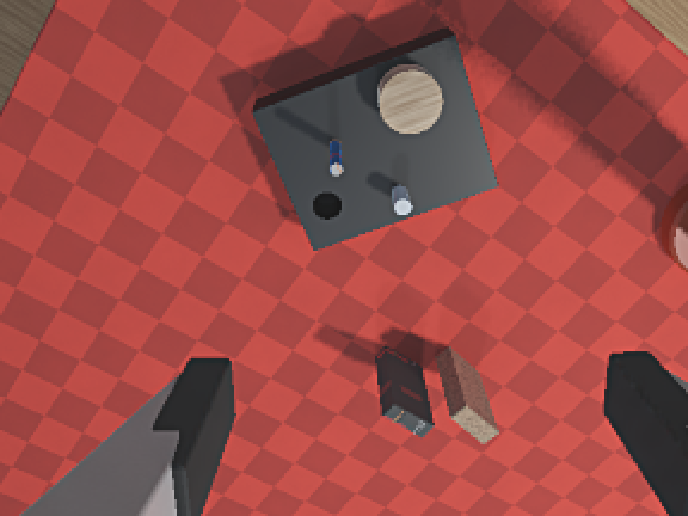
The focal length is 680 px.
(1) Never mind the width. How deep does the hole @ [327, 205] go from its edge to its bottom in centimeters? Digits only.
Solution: 2.8
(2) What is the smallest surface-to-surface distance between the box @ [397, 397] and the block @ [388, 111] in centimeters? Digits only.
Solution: 12.2
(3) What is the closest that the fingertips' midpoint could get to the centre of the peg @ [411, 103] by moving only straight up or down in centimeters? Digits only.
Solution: 4.3
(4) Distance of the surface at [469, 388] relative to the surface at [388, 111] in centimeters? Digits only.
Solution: 24.3
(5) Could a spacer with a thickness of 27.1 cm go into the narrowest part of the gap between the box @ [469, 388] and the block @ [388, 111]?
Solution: no
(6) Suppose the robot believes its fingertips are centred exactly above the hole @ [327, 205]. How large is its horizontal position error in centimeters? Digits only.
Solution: 10.5
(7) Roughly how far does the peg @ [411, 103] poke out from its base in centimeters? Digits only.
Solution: 2.1
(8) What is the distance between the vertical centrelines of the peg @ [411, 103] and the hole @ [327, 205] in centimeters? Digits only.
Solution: 9.6
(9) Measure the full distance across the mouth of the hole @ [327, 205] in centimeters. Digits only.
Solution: 2.1
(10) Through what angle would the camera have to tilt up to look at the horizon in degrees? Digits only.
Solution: 63
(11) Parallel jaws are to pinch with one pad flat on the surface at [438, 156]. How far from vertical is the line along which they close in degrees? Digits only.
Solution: 0
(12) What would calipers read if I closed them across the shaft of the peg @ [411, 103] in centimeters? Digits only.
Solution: 4.1
